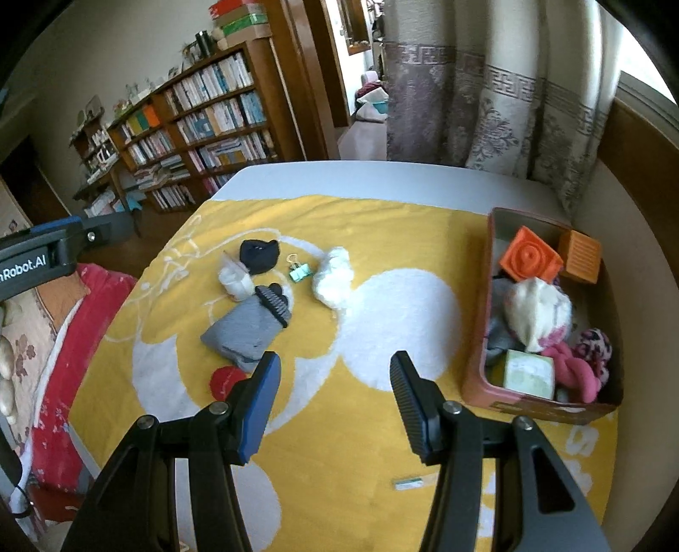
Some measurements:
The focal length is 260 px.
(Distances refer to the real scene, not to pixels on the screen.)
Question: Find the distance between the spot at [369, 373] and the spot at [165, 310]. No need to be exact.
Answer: Roughly 32 centimeters in a straight line.

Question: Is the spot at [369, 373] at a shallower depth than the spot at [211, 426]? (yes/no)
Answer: no

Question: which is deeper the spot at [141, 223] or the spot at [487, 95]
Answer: The spot at [141, 223] is further.

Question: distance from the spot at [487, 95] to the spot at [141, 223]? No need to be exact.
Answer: 290 centimeters or so.

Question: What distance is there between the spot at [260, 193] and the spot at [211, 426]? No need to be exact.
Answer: About 52 centimeters.

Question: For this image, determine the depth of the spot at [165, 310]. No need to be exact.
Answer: The spot at [165, 310] sits about 34 centimeters away.

